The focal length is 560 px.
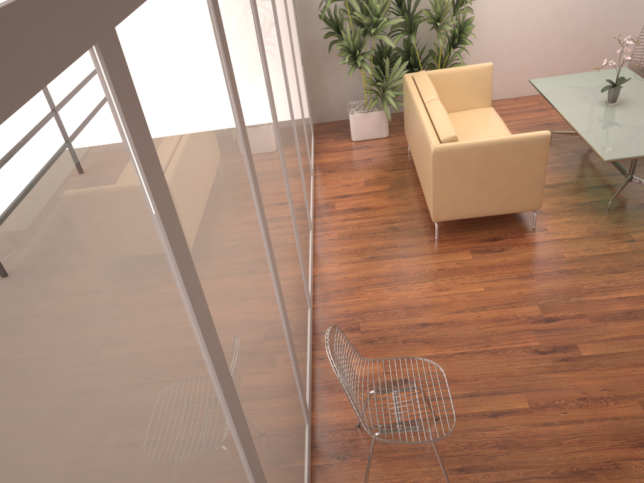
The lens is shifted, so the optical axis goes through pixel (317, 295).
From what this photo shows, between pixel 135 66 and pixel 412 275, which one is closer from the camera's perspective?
pixel 135 66

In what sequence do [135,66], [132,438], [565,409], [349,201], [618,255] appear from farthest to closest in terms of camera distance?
1. [349,201]
2. [618,255]
3. [565,409]
4. [135,66]
5. [132,438]

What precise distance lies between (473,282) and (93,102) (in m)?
3.53

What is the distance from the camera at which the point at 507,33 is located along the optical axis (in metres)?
6.23

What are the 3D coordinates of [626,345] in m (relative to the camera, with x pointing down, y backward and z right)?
(0.31, -3.39, 1.89)

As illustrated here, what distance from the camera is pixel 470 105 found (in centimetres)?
554

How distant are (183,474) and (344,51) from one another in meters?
5.36

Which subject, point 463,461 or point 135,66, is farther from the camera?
point 463,461

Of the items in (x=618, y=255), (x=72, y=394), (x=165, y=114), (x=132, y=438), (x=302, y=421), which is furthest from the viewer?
(x=618, y=255)

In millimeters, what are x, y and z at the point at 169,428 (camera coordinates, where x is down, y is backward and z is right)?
(252, -1049, -281)

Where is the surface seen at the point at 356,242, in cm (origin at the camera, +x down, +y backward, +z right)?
(-45, -468, 33)

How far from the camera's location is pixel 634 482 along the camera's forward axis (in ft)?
8.87

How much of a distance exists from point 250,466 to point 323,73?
5781 millimetres

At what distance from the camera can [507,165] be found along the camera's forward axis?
13.6 ft

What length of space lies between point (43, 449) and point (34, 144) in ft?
1.23

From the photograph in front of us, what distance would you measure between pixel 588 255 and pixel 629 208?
79 centimetres

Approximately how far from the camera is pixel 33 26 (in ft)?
2.33

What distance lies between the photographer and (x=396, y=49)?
6.08 metres

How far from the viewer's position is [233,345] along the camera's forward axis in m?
1.61

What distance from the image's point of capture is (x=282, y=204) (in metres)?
3.04

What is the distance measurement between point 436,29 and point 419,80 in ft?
2.58

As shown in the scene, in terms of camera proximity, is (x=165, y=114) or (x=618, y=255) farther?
(x=618, y=255)

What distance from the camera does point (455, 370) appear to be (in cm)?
342
